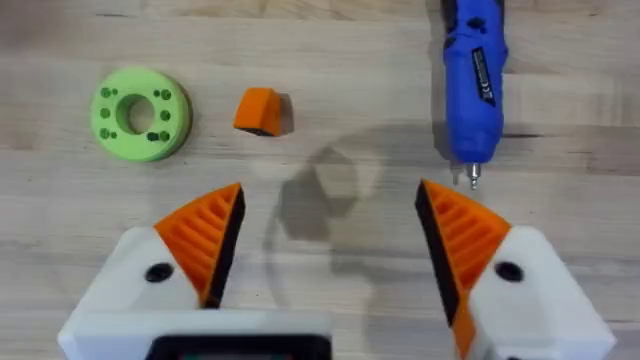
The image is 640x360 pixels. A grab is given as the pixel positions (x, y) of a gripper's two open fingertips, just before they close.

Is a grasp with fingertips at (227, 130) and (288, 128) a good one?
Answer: Yes

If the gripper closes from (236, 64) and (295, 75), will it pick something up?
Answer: No

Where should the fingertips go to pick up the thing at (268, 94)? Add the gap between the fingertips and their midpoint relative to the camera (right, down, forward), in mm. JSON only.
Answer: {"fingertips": [[231, 108], [284, 109]], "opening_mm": 43, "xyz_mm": [-54, -53, 297]}

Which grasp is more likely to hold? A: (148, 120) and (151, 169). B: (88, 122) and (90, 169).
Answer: A

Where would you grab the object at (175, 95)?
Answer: [[134, 170], [144, 120]]

